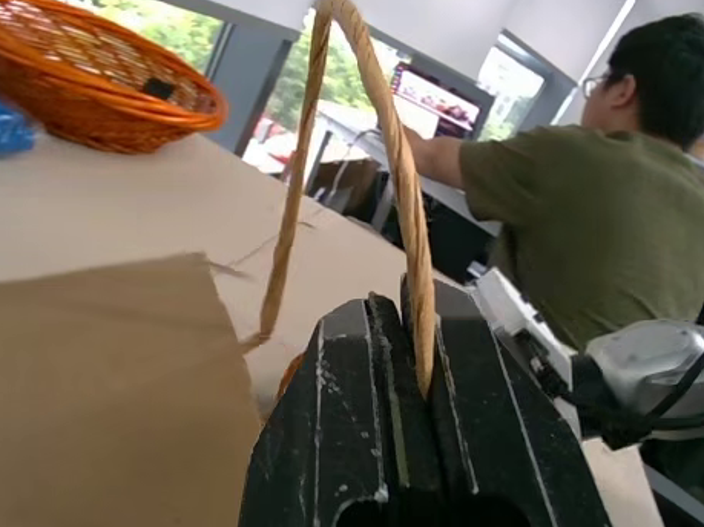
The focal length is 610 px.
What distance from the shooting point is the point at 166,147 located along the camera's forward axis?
2.046 ft

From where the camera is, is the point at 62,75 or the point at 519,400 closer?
the point at 519,400

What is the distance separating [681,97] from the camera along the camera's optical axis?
966 millimetres

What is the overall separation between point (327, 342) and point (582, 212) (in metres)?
0.94

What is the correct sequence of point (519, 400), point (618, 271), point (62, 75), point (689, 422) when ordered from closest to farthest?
point (519, 400) → point (689, 422) → point (62, 75) → point (618, 271)

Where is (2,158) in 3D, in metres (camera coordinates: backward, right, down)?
(-0.450, -0.265, -0.080)

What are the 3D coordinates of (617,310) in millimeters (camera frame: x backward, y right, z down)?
(-942, 407, 72)

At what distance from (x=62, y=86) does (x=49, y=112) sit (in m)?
0.04

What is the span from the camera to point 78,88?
466 millimetres

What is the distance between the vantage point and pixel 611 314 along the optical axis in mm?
944

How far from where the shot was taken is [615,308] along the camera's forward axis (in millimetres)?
942

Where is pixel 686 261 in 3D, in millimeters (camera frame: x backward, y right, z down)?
(-963, 524, -3)

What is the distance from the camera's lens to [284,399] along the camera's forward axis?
0.216ft

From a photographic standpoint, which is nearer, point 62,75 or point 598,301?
point 62,75

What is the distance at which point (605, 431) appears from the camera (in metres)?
0.34

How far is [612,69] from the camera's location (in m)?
1.02

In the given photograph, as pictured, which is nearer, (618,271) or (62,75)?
(62,75)

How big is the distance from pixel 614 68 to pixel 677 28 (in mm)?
104

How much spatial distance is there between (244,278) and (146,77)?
331 mm

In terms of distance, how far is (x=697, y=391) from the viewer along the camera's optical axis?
33.2cm

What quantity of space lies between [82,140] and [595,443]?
0.52m

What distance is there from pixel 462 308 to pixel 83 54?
682mm

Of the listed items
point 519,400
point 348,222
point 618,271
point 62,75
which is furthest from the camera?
point 618,271
